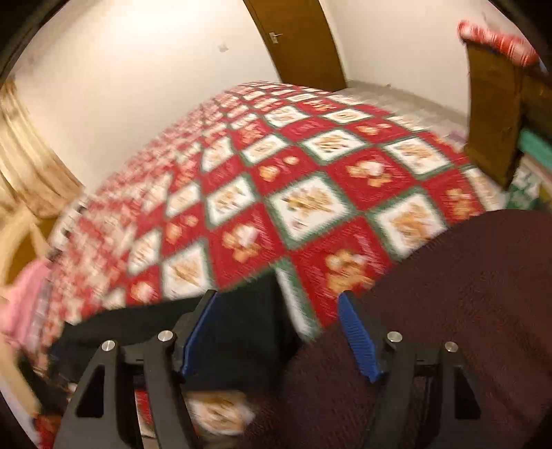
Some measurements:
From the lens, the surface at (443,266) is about 14.3 centimeters away.
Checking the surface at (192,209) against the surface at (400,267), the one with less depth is the surface at (400,267).
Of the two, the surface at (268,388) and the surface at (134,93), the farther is the surface at (134,93).
